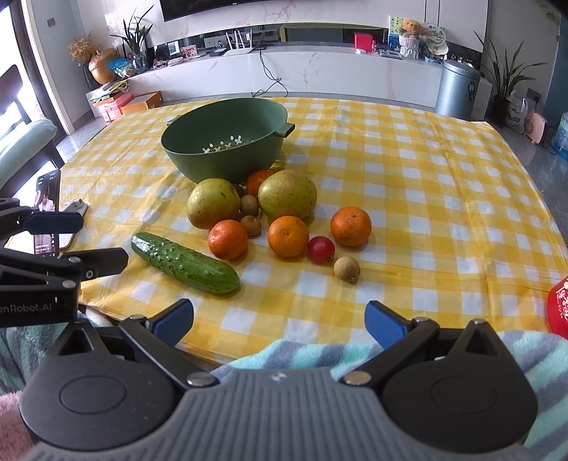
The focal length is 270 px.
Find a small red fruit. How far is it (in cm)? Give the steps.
Location: (320, 249)
Opposite edges: (321, 235), (321, 265)
Span in pixels = 265 - 235 = 30 px
Real span: about 3.1 cm
Depth = focal length * real span / span in pixels = 270 * 3.1 / 30 = 27.9 cm
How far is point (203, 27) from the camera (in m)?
1.51
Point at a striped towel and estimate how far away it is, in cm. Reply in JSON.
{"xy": [284, 355], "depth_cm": 19.9}
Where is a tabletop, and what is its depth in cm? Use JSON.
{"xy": [444, 199], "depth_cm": 33.9}
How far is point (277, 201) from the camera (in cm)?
29.5
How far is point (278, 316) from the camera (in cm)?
25.6
